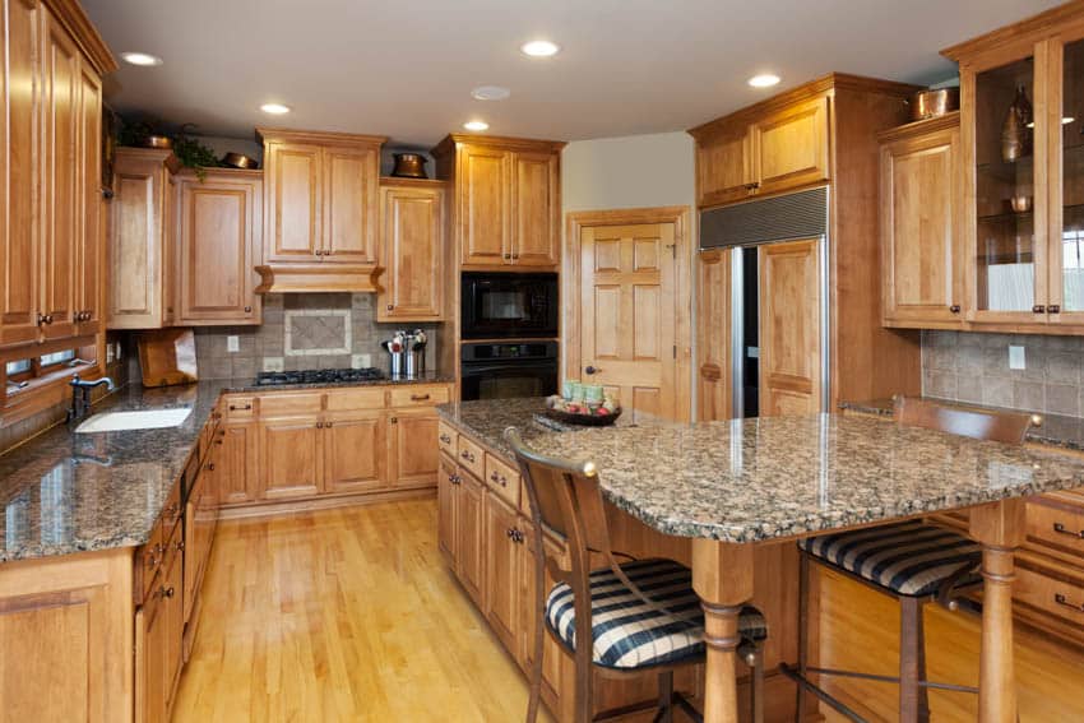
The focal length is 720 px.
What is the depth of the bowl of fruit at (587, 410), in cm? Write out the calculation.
Opposite edges: (543, 408), (620, 415)
Actual span ≈ 28.6 cm
Apparent span = √((620 − 543)² + (415 − 408)²) = 77 px
Distance = focal length × actual span / apparent span = 720 × 28.6 / 77 = 267.4 cm
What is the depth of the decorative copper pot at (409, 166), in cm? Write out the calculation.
Opposite edges: (390, 173), (427, 173)
Actual span ≈ 26.2 cm
Apparent span = 427 − 390 = 37 px
Distance = focal length × actual span / apparent span = 720 × 26.2 / 37 = 509.8 cm
